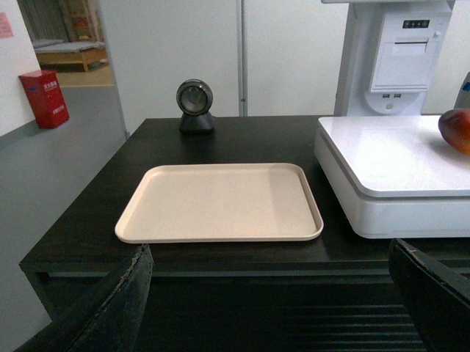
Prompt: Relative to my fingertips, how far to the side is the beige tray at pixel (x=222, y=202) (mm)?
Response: Left: 40 millimetres.

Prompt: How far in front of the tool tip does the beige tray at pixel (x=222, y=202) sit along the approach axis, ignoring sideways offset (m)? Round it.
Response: 0.34 metres.

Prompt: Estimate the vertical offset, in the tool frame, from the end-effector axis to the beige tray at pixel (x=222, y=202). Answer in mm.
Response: Down: 213 millimetres.

